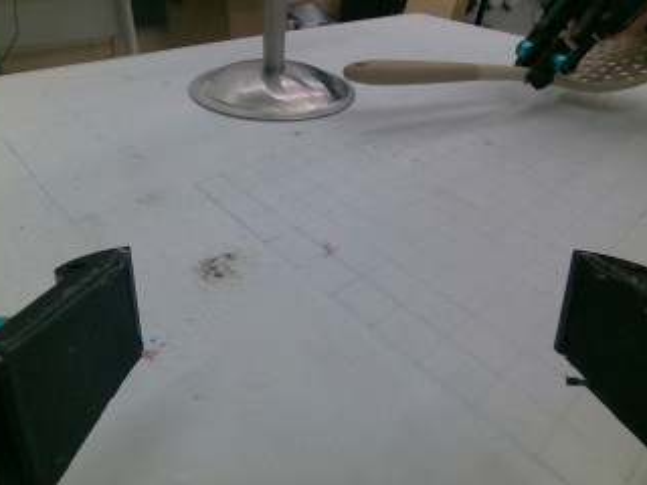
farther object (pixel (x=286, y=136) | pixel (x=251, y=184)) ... Pixel (x=286, y=136)
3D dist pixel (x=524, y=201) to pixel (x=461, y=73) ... 150 millimeters
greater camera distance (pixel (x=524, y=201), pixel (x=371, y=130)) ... Pixel (x=371, y=130)
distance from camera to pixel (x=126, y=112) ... 342 millimeters
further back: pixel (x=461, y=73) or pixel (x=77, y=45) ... Pixel (x=77, y=45)
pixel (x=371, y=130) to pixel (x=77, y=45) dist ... 2125 millimeters
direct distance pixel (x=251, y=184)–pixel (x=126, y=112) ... 151 millimeters
